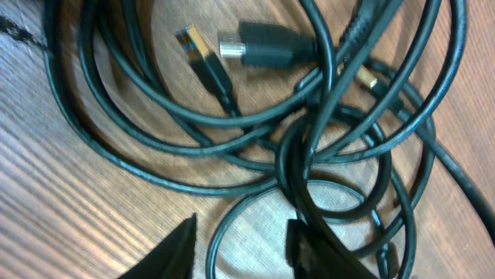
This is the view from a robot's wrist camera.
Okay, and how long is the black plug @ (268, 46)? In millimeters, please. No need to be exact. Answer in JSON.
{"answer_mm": 43}

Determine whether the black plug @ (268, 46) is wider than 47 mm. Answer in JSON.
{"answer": false}

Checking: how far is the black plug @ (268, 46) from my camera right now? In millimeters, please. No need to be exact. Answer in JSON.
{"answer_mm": 106}

